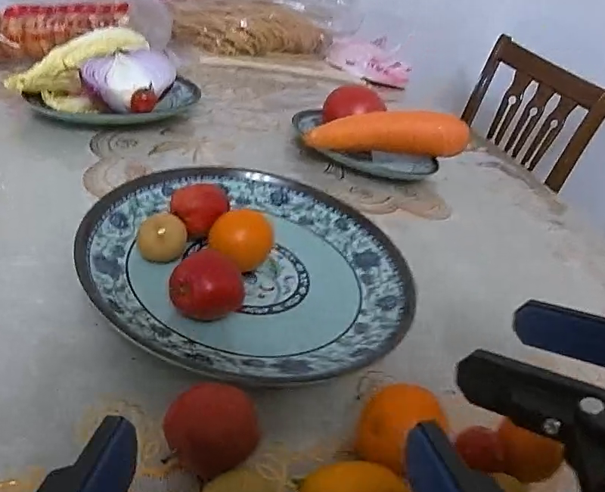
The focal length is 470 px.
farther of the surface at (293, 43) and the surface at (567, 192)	surface at (567, 192)
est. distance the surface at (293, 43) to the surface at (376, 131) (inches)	16.7
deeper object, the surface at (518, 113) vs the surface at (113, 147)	surface at (518, 113)
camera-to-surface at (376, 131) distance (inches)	15.2
